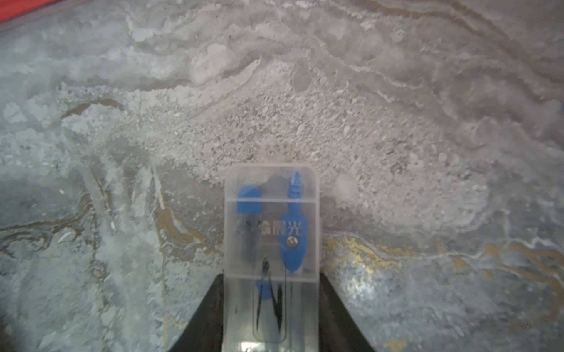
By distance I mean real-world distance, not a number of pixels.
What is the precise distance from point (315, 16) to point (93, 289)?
185mm

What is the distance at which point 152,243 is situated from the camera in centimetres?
10.9

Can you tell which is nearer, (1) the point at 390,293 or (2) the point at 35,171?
(1) the point at 390,293

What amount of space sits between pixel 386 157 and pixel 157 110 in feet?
0.40

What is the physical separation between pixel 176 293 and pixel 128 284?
0.095 ft

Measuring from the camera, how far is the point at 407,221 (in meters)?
0.09

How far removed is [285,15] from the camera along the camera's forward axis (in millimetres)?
101

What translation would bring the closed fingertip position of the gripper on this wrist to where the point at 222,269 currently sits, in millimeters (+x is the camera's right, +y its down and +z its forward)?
(-23, -2, 10)

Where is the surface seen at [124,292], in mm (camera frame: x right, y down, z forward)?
(-80, 63, 110)

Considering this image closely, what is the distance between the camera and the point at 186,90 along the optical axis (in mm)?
107

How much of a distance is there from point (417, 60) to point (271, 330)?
0.14 metres

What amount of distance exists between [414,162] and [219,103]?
0.331 feet

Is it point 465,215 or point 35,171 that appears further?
point 35,171

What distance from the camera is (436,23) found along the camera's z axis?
93mm

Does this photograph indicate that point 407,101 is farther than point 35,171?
No

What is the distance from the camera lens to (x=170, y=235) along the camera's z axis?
0.352 feet

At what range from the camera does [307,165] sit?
99 mm

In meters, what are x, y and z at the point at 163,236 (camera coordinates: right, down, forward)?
(-0.057, 0.033, 0.108)

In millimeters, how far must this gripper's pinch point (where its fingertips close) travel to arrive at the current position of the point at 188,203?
55

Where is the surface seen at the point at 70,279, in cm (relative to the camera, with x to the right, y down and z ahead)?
(-11.5, 5.9, 11.4)

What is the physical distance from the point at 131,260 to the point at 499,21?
214 mm

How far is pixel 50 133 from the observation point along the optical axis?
0.12 metres

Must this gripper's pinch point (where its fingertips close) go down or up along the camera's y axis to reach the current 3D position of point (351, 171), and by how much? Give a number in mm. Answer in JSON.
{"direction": "up", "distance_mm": 51}

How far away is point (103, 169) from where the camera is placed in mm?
112

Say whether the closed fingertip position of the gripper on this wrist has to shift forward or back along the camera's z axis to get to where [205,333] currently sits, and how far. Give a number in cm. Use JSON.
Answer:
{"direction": "back", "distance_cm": 3.1}
